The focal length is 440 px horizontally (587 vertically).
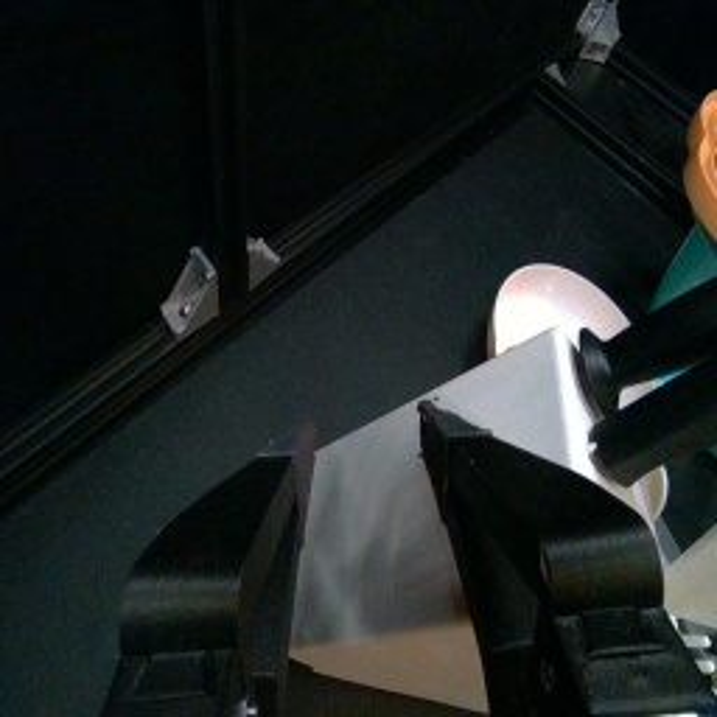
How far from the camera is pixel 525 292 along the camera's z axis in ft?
1.02

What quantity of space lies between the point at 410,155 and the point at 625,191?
23.7 cm

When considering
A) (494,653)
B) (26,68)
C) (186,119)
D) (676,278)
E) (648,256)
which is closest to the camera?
(494,653)

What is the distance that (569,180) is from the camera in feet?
1.38

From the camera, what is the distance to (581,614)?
0.07 m

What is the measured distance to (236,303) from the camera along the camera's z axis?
26.5cm

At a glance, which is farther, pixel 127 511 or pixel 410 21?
pixel 410 21

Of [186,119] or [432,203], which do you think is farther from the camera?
[432,203]

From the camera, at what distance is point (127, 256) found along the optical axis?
211mm

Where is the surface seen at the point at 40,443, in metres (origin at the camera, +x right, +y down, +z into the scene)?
(-0.151, 0.029, 0.205)

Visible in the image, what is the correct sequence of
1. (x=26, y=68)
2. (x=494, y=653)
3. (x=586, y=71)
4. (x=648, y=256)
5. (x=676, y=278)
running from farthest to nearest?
(x=586, y=71), (x=648, y=256), (x=676, y=278), (x=26, y=68), (x=494, y=653)

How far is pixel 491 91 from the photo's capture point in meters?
0.42

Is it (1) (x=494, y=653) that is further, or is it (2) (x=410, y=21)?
(2) (x=410, y=21)

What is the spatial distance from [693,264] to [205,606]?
0.30 m

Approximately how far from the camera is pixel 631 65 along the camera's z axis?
0.56 metres

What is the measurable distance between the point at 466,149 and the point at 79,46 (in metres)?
0.32

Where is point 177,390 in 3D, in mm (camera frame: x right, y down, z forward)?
(-103, 13, 249)

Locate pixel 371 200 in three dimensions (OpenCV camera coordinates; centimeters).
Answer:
(0.8, -9.0, 32.7)

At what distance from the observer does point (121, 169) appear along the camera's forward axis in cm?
18.7

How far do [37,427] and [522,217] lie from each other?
1.184 ft

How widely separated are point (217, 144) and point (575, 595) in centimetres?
19.6

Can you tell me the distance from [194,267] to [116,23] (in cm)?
10.0

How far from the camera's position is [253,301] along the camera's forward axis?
0.901 ft
